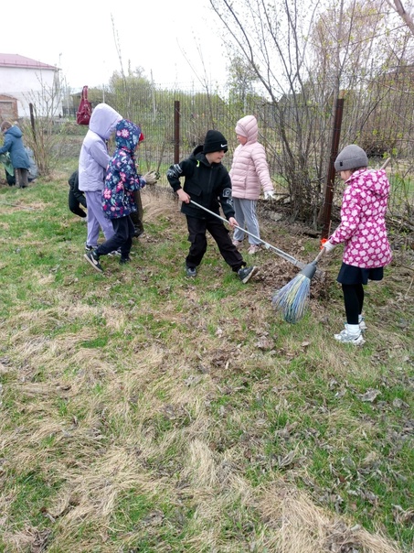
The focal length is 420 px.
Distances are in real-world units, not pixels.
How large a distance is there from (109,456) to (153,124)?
7592 mm

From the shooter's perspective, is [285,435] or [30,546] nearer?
[30,546]

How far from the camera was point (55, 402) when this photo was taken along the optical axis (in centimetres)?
298

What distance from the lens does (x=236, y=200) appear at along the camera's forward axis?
5.82 metres

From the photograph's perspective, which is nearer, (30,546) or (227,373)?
(30,546)

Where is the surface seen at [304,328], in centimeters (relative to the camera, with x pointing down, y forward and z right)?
(48, 385, 90)

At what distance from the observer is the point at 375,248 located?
11.0ft

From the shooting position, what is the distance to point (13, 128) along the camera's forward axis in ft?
32.9

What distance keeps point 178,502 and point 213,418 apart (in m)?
0.67

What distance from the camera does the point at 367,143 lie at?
5.63 meters

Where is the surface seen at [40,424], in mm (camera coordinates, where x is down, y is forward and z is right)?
(980, 2766, -1104)

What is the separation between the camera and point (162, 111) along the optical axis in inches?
338

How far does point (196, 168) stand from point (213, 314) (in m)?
1.66

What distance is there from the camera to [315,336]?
3711mm

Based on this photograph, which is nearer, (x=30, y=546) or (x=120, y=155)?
(x=30, y=546)

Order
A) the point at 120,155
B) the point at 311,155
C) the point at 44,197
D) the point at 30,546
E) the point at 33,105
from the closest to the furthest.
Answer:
the point at 30,546, the point at 120,155, the point at 311,155, the point at 44,197, the point at 33,105

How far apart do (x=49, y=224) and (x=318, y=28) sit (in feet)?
16.8

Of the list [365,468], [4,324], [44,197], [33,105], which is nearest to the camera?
[365,468]

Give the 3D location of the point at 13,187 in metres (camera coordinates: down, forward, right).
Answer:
(-2.27, 10.61, -4.93)

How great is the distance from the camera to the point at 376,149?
5.49 meters

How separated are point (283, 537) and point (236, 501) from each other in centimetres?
31

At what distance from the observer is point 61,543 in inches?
80.1

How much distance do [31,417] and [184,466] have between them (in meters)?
1.12
